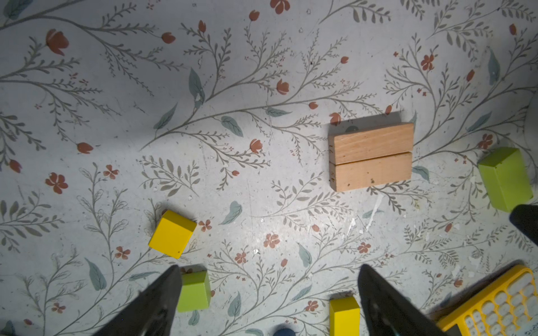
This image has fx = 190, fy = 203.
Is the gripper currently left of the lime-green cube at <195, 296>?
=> no
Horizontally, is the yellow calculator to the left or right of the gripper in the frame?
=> right
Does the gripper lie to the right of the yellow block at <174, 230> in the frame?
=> yes
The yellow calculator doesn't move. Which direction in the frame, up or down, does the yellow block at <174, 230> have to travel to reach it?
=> down
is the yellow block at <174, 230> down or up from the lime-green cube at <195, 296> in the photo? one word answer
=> up
